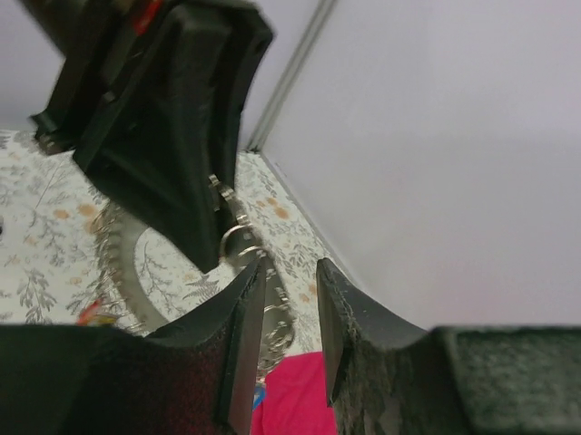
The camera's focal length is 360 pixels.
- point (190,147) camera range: 151 millimetres
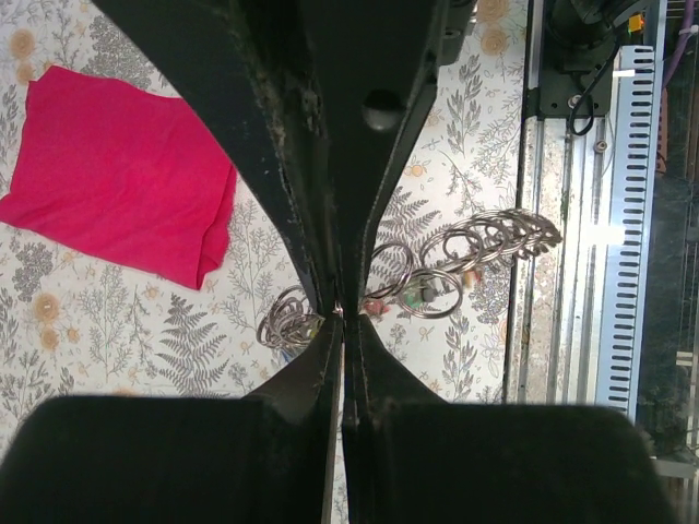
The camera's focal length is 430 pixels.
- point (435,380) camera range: 477 millimetres
